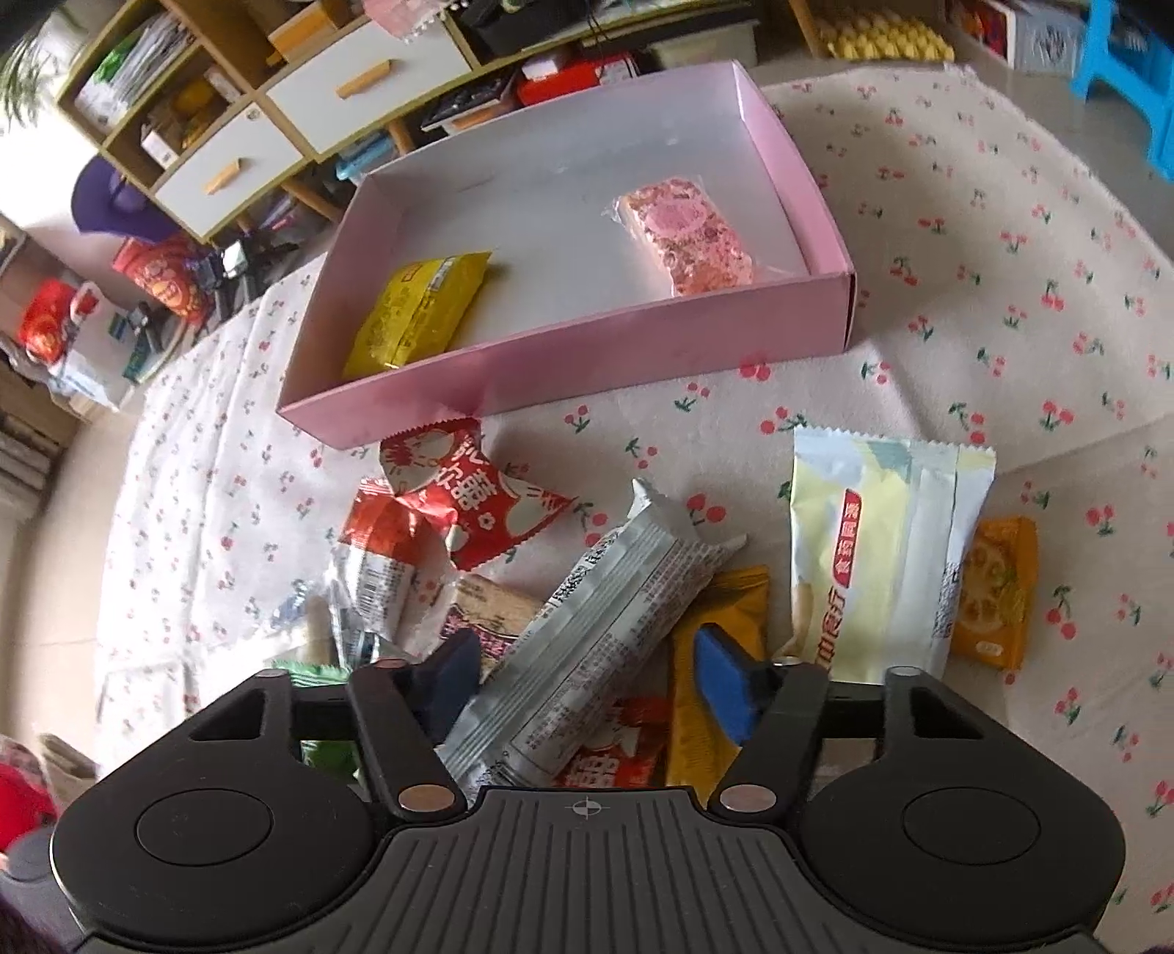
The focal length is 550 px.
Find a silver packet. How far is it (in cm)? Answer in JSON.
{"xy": [610, 624], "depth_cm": 15.2}
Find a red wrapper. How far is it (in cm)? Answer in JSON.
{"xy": [470, 500], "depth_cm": 18.7}
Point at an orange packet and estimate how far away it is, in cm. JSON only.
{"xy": [995, 595], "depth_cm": 13.2}
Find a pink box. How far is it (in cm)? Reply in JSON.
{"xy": [573, 353], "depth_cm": 19.6}
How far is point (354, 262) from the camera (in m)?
0.280
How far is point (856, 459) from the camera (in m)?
0.152
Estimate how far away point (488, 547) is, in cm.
18.7
